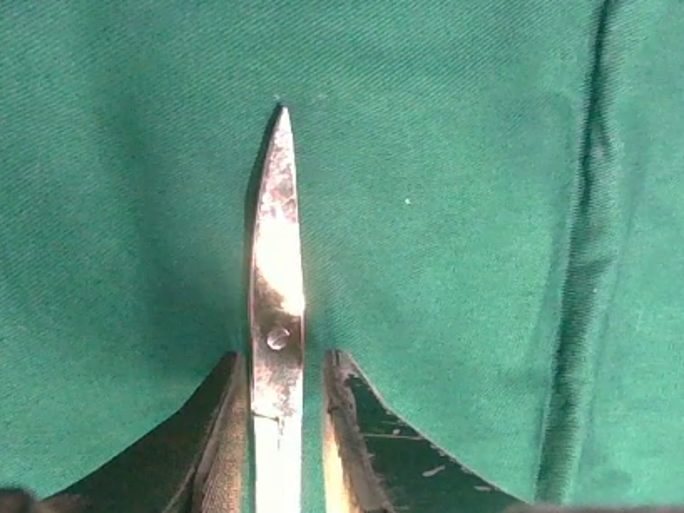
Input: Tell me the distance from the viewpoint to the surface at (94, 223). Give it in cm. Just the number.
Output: 12.6
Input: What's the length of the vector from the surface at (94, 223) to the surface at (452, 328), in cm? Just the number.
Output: 8.3
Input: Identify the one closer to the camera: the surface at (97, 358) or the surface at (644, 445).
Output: surface at (97, 358)
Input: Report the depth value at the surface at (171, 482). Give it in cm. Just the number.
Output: 7.9
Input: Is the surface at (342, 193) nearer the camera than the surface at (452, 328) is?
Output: yep
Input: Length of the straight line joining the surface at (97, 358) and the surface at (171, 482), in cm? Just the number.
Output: 6.3
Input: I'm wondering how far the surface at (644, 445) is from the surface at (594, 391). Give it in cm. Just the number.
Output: 3.1
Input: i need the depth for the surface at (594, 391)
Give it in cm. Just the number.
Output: 19.2
